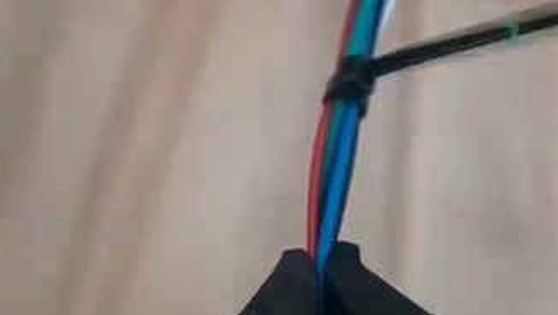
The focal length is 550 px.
Input: How far back from the lens is point (x=261, y=0), in centimeters? Format: JSON
Output: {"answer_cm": 16.2}
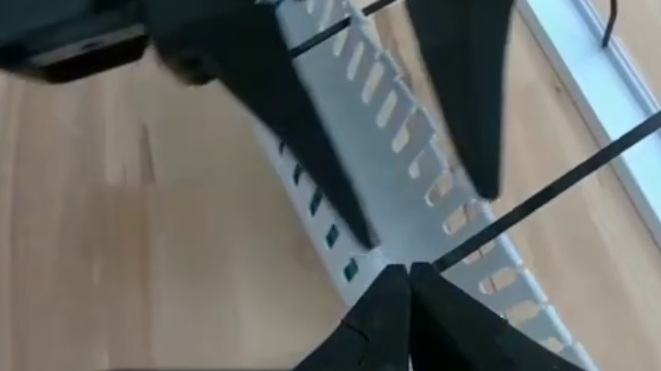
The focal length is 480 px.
Input: How far back from the lens is point (x=122, y=223), in centimeters? Format: JSON
Output: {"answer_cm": 18.6}
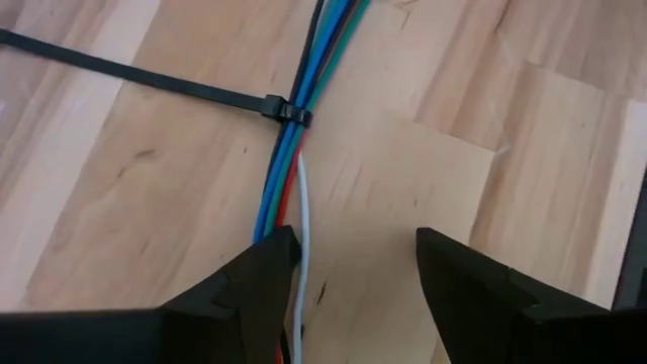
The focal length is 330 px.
Input: How far back from the lens is point (x=392, y=140), in centimeters? Format: JSON
Output: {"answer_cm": 10.9}
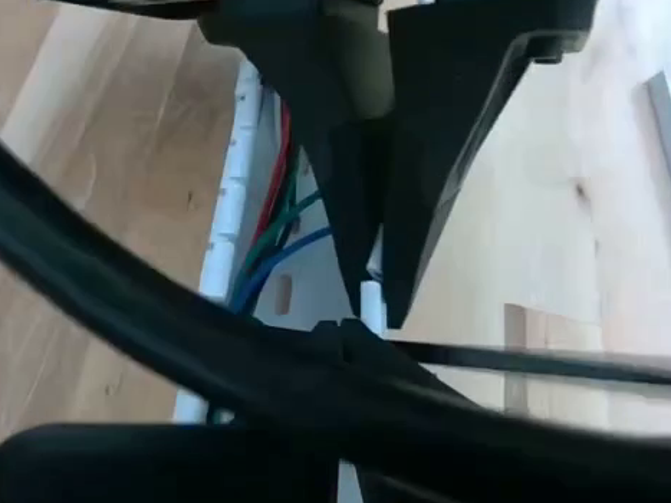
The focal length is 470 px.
Input: How far back from the lens is point (x=293, y=170), in centimeters? Format: JSON
Output: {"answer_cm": 14.6}
